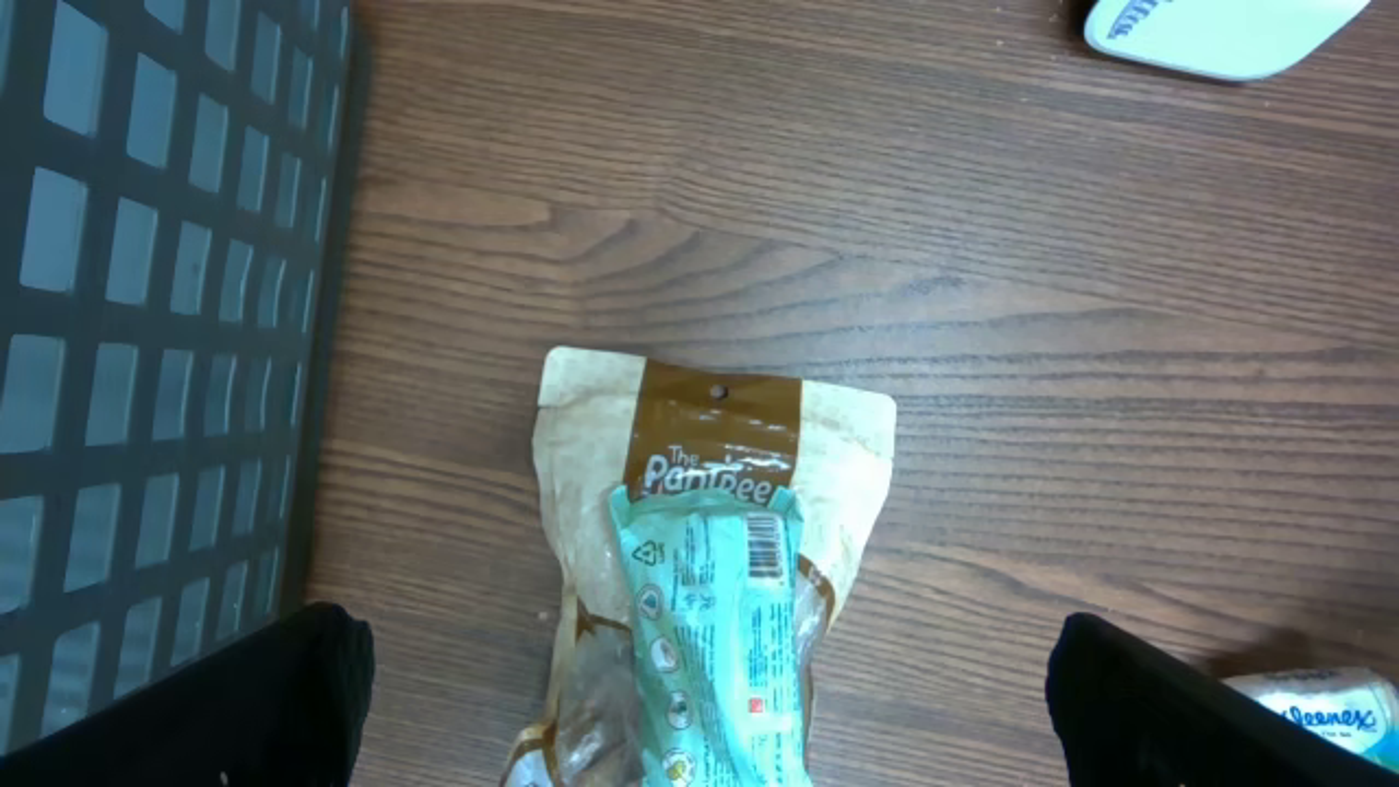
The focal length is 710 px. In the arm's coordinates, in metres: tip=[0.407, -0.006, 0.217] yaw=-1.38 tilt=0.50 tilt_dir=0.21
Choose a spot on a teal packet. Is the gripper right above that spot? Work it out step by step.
Teal packet: pixel (707, 543)
Where the gripper would land: (702, 501)
Error right in the image ≈ 0.001 m
Error up in the image ≈ -0.015 m
Image right, in the arm's axes = (cos(yaw), sin(yaw)) = (cos(-1.38), sin(-1.38)) = (0.190, -0.982)
Image up, in the arm's axes = (-sin(yaw), cos(yaw)) = (0.982, 0.190)
Move = error right × image right + error up × image up = 0.001 × (0.190, -0.982) + (-0.015) × (0.982, 0.190) = (-0.015, -0.004) m
Goal = tip + move = (0.407, -0.006) + (-0.015, -0.004) = (0.392, -0.010) m
Distance to move = √((-0.015)² + (-0.004)²) = 0.016 m
Lined up (within 0.02 m)? 0.016 < 0.02, so yes
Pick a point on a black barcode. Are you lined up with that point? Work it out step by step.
Black barcode: pixel (766, 523)
Where the gripper would land: (702, 501)
Error right in the image ≈ 0.025 m
Error up in the image ≈ -0.008 m
Image right, in the arm's axes = (cos(yaw), sin(yaw)) = (cos(-1.38), sin(-1.38)) = (0.190, -0.982)
Image up, in the arm's axes = (-sin(yaw), cos(yaw)) = (0.982, 0.190)
Move = error right × image right + error up × image up = 0.025 × (0.190, -0.982) + (-0.008) × (0.982, 0.190) = (-0.003, -0.026) m
Goal = tip + move = (0.407, -0.006) + (-0.003, -0.026) = (0.404, -0.032) m
Distance to move = √((-0.003)² + (-0.026)²) = 0.026 m
Lined up (within 0.02 m)? 0.026 ≥ 0.02, so no
